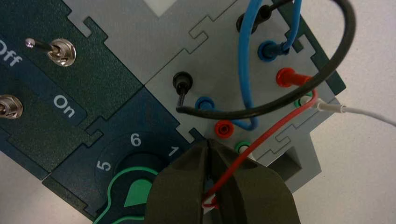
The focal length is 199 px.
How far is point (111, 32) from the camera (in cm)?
12.5
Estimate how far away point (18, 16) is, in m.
0.12
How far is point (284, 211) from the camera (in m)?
0.07
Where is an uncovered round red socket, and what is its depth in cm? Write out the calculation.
Position in the image: (224, 129)
Edges: (214, 129), (234, 129)
Apparent span = 234 - 214 = 20 px
Real span ≈ 1.4 cm
Depth = focal length × real span / apparent span = 199 × 1.4 / 20 = 13.9 cm
